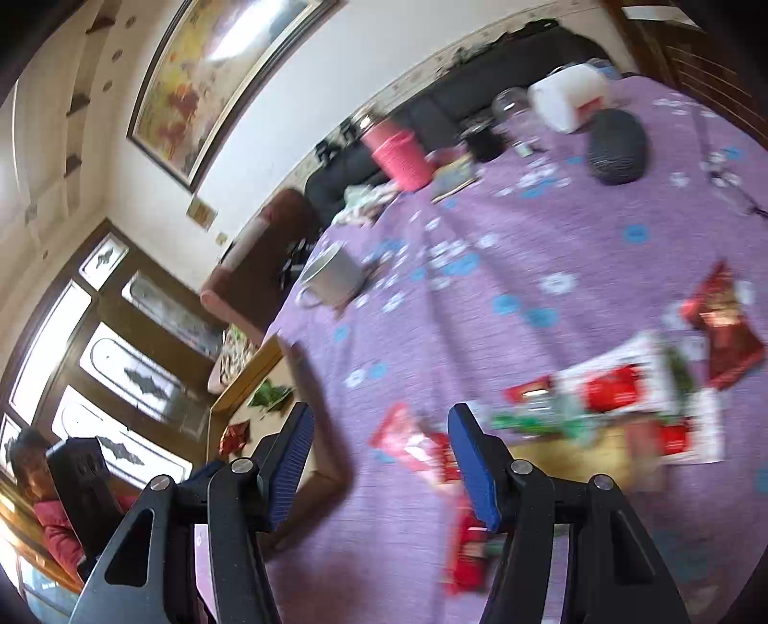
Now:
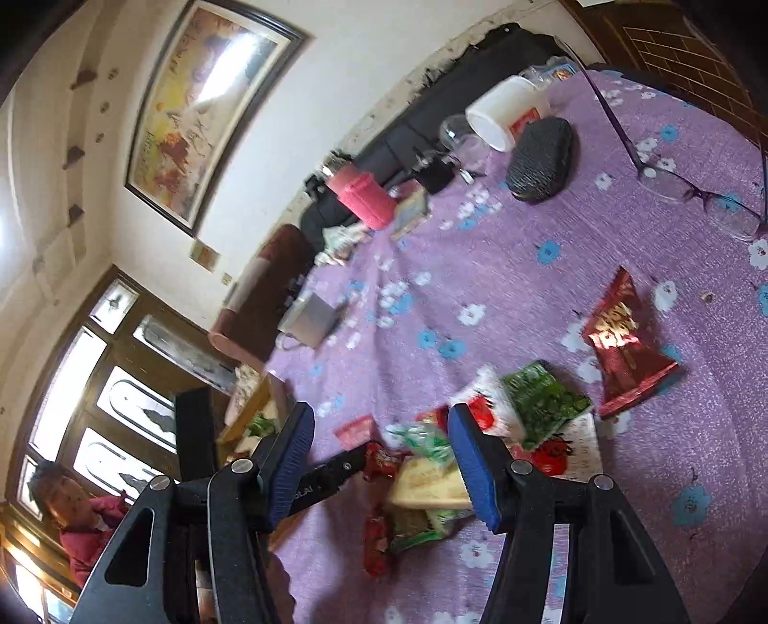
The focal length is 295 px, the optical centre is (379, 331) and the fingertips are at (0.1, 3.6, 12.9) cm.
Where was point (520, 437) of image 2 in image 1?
[671, 409]
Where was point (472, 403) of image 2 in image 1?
[607, 375]
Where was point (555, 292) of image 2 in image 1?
[650, 272]
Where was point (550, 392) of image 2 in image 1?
[680, 366]
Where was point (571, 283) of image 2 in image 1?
[665, 265]
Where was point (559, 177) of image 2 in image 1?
[639, 165]
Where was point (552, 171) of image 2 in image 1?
[633, 157]
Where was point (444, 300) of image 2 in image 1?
[520, 266]
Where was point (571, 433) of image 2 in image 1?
[694, 408]
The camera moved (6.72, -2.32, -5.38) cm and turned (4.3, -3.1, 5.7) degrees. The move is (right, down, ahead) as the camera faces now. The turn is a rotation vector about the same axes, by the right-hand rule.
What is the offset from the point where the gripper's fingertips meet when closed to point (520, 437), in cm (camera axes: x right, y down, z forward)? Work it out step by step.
Match in image 1: (671, 409)
Lens distortion: too large to triangulate
Estimated depth: about 12.1 cm
Right of the camera: about 6.6 cm
Down from the camera: about 5.0 cm
From the fingertips = (right, down, depth) - fingertips = (6.6, 5.0, 12.1) - (0.1, 3.6, 12.9) = (6.5, 1.4, -0.8) cm
Would the fingertips close on that exact spot? no
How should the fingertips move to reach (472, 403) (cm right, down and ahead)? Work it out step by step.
Match in image 1: (607, 375)
Lens distortion: too large to triangulate
Estimated depth: about 15.3 cm
Right of the camera: about 5.1 cm
Down from the camera: about 4.0 cm
From the fingertips = (right, down, depth) - fingertips = (5.1, 4.0, 15.3) - (0.1, 3.6, 12.9) = (5.0, 0.4, 2.4) cm
Would the fingertips close on that exact spot? no
